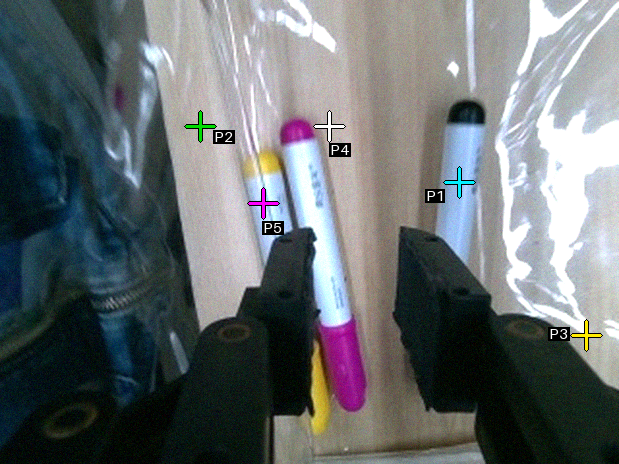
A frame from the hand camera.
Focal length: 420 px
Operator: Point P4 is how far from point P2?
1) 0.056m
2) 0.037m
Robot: 1
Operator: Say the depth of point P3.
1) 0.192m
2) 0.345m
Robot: 1
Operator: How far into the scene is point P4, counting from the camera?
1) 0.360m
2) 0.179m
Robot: 2
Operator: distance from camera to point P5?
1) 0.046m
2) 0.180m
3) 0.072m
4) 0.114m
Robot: 2
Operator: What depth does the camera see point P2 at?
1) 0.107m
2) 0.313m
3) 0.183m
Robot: 3
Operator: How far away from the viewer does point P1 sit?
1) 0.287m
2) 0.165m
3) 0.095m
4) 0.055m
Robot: 2
